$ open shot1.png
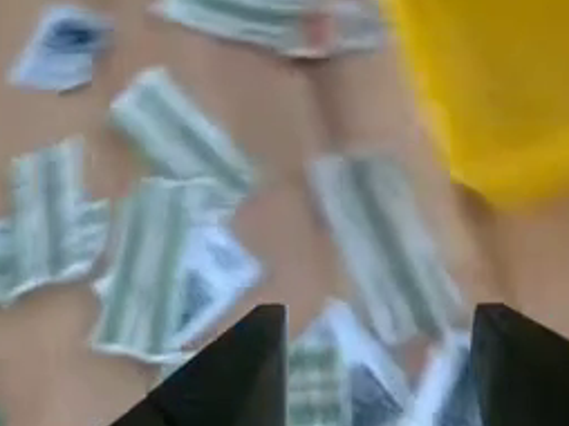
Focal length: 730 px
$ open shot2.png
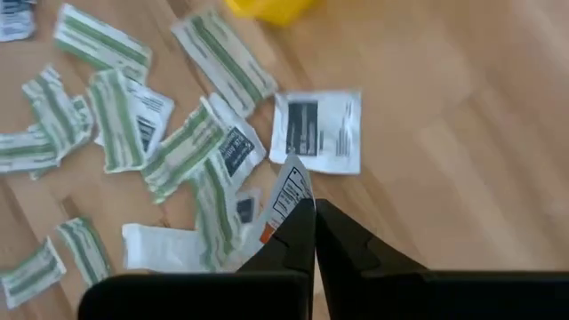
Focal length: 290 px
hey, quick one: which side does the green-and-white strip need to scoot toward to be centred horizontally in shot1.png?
left
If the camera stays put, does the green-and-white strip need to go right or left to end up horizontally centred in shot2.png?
right
